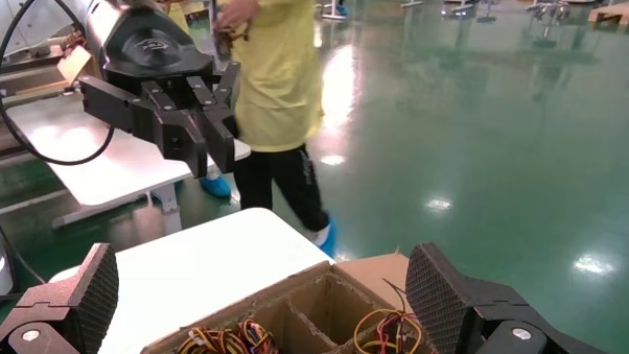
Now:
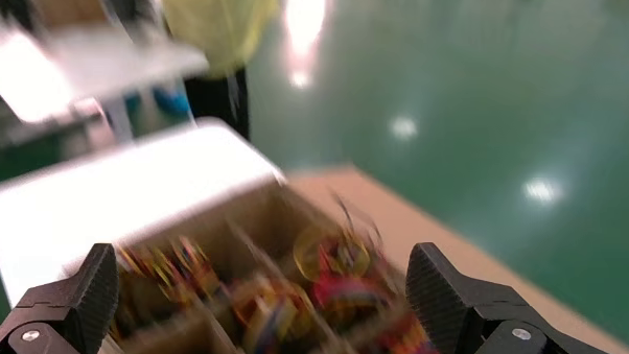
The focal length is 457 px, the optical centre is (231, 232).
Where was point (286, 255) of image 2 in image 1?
[345, 339]
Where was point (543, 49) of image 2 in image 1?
[574, 128]
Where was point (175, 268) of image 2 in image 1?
[242, 344]
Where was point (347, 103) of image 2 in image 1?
[381, 183]
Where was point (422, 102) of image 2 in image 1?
[457, 181]
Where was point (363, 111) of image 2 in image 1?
[397, 190]
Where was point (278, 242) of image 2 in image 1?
[335, 327]
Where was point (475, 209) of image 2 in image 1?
[520, 286]
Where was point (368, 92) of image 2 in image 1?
[401, 172]
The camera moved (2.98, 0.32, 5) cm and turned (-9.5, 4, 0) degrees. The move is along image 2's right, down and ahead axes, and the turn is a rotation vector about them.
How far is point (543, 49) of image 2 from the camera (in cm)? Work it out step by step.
Match in image 1: (574, 128)
Lens distortion: small
With the camera's turn undone = (574, 128) rotated by (9.5, -4, 0) degrees = (543, 52)
Shift in y = 52 - 49 = 3 px, too small to triangulate
Depth by eye ≈ 273.9 cm
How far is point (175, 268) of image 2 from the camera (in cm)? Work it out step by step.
Match in image 1: (242, 344)
Lens distortion: small
With the camera's turn undone = (242, 344) rotated by (9.5, -4, 0) degrees = (210, 266)
Shift in x = 210 - 175 = 35 px
Pixels from centre = 210 - 231 = -21 px
Depth = (focal length · move right - pixels from centre · move ahead) / shift = (457 · 2.98 - (-21) · 5) / 35 = (1361.86 - (-105)) / 35 = 1466.86 / 35 = 41.9 cm
